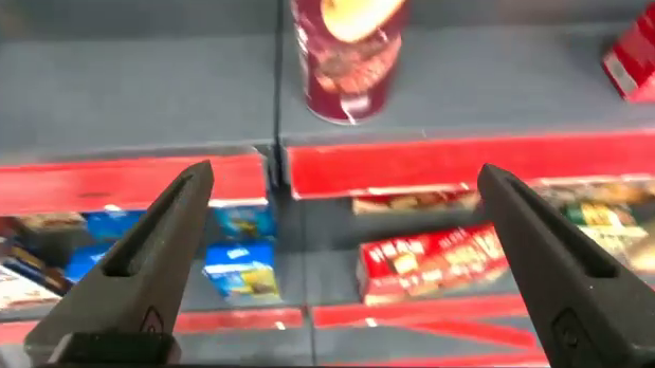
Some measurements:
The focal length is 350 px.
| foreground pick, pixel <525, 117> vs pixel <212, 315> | pixel <525, 117> |
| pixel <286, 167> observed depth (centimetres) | 26.0 |
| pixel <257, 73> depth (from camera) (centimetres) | 29.8 |
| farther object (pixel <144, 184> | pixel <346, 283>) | pixel <346, 283> |
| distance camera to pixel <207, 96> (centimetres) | 28.4 |
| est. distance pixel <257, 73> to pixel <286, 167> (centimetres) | 9.6 |
